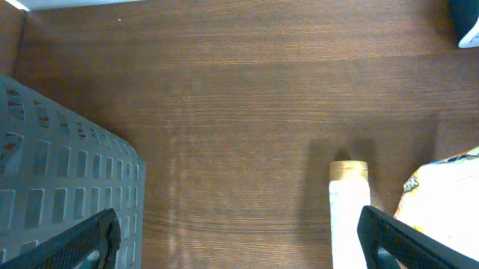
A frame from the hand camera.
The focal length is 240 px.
(1) Tell me how far the end effector's fingertips are from the grey slotted basket at (72, 167).
a) 40.4cm b) 19.4cm
Solution: b) 19.4cm
